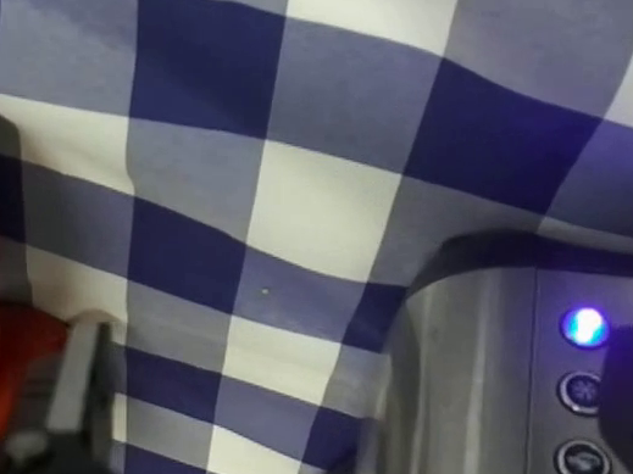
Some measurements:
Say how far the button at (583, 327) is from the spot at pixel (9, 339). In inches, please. 8.4 inches
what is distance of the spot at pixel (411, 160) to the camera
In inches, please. 9.9 inches
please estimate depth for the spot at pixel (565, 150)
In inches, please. 9.4 inches
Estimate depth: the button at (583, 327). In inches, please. 9.1 inches
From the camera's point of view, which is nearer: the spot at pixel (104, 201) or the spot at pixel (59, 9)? the spot at pixel (59, 9)
